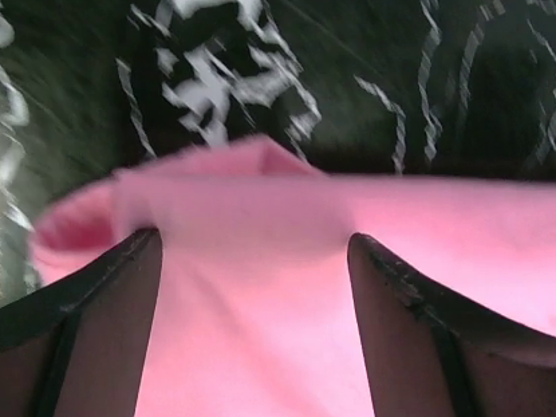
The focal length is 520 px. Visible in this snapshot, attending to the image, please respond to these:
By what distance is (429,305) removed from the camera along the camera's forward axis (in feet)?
0.307

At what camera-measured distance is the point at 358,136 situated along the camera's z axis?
186 mm

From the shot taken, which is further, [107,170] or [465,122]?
[465,122]

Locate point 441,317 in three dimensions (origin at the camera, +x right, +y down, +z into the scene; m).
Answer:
(0.027, 0.018, 0.089)

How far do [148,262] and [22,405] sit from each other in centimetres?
6.9

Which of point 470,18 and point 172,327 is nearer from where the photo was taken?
point 172,327

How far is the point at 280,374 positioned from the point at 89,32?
12.5 centimetres

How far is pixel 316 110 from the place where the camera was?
17.9cm

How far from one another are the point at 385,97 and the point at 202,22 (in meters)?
0.069

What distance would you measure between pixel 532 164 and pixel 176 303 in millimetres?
149

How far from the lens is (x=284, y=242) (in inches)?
6.11

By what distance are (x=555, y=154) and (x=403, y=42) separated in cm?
8.3

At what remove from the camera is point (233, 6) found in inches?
6.33

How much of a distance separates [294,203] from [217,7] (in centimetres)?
6.6

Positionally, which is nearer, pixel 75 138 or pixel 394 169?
pixel 75 138

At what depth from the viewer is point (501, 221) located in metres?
0.174

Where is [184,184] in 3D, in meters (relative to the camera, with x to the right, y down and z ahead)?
(-0.026, -0.007, 0.146)

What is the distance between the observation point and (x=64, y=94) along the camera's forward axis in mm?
157

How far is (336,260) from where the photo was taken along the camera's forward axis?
0.160 metres

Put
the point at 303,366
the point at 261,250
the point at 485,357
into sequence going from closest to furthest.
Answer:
the point at 485,357 < the point at 261,250 < the point at 303,366

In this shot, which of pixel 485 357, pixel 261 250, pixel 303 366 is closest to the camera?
pixel 485 357

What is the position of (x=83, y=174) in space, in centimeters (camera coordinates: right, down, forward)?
(-6.3, -1.1, 16.6)

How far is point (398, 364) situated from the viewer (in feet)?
0.334
